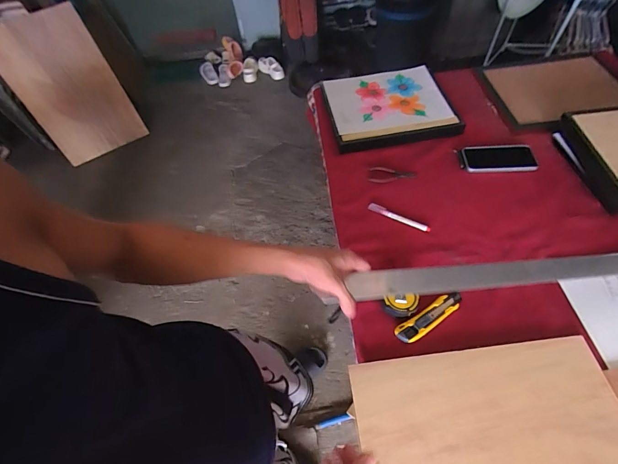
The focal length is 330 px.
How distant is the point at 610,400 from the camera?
499 mm

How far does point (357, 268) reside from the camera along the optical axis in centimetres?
46.2

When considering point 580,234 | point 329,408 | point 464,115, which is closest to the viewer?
point 580,234

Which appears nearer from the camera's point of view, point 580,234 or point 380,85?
point 580,234

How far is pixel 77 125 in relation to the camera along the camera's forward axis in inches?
79.33

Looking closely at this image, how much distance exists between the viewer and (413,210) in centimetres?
72.7

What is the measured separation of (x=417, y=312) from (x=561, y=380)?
23.5 centimetres

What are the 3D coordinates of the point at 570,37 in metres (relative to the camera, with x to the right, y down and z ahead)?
(1.306, -0.974, 1.628)

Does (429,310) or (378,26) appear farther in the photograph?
(378,26)

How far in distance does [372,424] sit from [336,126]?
672 mm

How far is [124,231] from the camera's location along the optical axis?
370 millimetres

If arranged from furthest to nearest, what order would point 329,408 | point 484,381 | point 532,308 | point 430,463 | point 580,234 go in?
1. point 329,408
2. point 580,234
3. point 532,308
4. point 484,381
5. point 430,463

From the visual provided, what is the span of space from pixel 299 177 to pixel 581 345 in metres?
1.52

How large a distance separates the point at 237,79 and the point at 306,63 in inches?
21.33

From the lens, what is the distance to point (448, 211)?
0.72 meters

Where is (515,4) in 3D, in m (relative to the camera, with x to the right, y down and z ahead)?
(1.144, -1.264, 1.806)

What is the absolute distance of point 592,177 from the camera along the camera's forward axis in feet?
2.28

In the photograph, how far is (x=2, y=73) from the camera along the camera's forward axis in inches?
69.02

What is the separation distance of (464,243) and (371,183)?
24.6 centimetres

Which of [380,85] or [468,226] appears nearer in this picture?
[468,226]

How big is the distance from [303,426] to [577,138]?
1201mm

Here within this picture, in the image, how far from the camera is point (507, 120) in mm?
842

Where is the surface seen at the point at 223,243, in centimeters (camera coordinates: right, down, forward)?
(-10.4, 1.4, 39.8)
